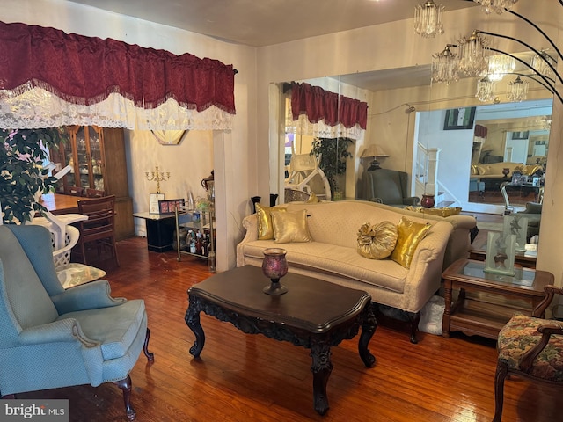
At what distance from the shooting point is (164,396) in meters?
2.28

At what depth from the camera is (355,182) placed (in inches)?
159

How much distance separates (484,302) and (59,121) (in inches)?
145

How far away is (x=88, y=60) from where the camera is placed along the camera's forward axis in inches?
116

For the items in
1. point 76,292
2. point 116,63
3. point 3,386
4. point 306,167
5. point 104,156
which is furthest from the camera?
point 104,156

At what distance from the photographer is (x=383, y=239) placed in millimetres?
3246

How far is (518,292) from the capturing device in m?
2.62

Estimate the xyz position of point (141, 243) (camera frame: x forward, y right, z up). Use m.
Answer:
(5.84, -2.18, -0.51)

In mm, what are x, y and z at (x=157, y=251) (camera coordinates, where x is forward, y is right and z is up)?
(5402, -1786, -574)

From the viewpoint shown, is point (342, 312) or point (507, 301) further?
point (507, 301)

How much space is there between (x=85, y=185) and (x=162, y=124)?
133 inches

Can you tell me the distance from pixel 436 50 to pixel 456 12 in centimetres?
31

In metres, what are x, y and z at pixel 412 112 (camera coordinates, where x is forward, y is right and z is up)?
(3.57, 1.24, 0.94)

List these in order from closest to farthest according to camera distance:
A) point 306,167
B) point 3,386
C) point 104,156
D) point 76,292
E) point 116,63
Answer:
point 3,386
point 76,292
point 116,63
point 306,167
point 104,156

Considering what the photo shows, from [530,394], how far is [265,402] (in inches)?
63.7

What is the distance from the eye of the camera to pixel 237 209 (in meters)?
4.50

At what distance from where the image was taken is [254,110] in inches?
179

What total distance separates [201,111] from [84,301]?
2179 millimetres

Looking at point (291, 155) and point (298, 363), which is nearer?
point (298, 363)

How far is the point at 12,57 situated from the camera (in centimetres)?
256

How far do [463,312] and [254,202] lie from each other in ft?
8.49

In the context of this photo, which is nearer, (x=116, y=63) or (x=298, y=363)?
(x=298, y=363)

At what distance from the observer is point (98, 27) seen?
123 inches
